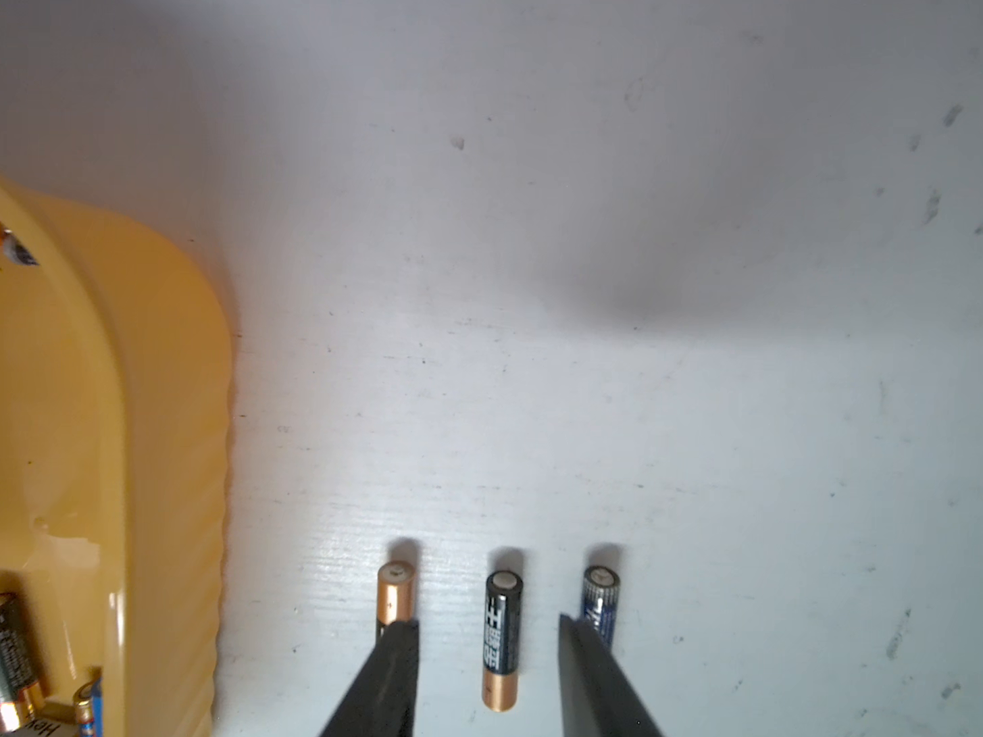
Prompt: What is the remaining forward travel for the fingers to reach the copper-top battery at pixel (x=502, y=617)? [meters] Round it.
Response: 0.05 meters or so.

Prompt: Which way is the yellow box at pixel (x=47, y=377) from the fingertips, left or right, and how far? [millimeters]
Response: Something like 155 millimeters to the left.

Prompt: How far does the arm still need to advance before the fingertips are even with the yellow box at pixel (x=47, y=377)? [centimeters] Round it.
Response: Still 8 centimeters.

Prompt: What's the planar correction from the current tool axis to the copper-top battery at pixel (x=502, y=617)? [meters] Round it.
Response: It's 0.01 meters to the right and 0.05 meters down in the gripper's frame.

